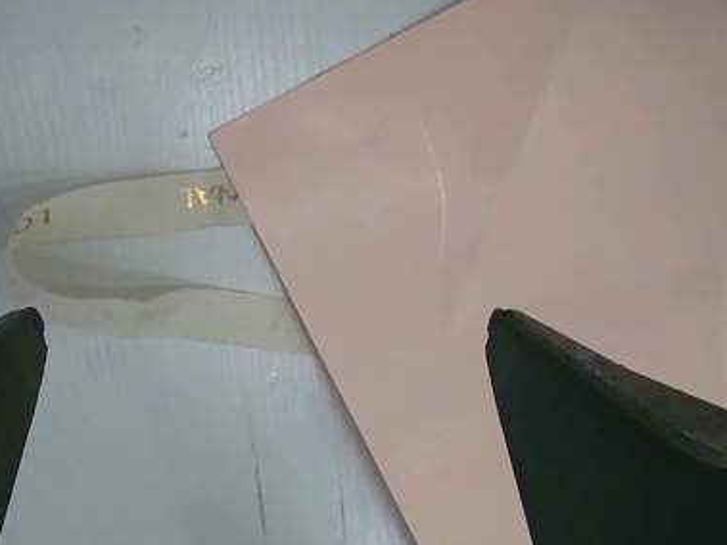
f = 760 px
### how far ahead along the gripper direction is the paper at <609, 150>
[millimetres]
Approximately 186 mm.

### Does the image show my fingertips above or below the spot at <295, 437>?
Above.

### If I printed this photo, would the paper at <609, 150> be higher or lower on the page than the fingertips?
Higher.

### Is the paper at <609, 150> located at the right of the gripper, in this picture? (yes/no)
Yes.

